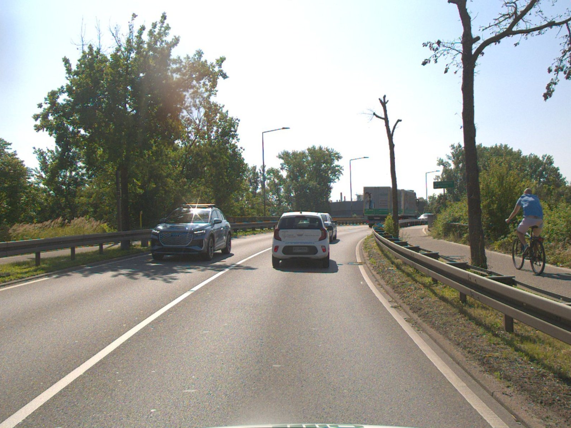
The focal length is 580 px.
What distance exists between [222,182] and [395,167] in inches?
788

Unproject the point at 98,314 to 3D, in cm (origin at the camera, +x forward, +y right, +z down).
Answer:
(846, -274, 140)

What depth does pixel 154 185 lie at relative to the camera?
127 ft

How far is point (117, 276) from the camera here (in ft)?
43.7

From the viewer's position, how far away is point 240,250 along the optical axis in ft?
70.9

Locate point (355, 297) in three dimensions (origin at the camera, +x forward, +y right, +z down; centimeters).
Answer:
(1022, 125, 142)

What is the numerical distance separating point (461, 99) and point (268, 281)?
5.43 m

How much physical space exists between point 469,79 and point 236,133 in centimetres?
3662

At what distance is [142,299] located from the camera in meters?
9.88

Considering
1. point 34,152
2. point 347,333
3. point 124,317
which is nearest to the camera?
point 347,333

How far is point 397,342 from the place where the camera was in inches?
264

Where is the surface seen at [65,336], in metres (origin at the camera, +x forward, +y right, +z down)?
(7.04, -2.68, 1.42)

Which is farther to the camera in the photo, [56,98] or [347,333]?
[56,98]

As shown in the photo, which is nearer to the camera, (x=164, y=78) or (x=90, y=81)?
(x=90, y=81)

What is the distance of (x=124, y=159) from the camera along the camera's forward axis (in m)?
22.2

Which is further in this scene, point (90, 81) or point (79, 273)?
point (90, 81)

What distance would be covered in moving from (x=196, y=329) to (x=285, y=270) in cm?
757

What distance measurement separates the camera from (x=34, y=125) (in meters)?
20.4

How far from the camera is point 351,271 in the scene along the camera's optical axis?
1466 cm

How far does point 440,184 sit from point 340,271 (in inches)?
578

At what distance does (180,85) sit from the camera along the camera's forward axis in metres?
22.2

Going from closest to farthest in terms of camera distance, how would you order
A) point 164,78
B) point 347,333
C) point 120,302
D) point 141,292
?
1. point 347,333
2. point 120,302
3. point 141,292
4. point 164,78

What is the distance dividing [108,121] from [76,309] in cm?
1408
